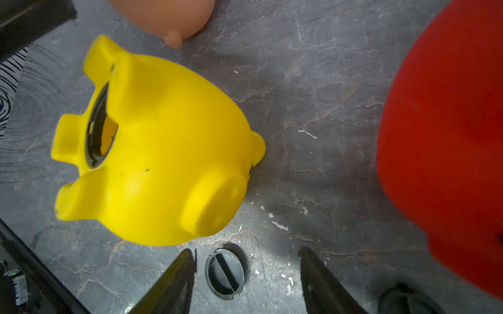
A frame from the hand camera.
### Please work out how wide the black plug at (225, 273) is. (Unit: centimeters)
3.6 cm

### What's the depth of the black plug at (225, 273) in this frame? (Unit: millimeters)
154 mm

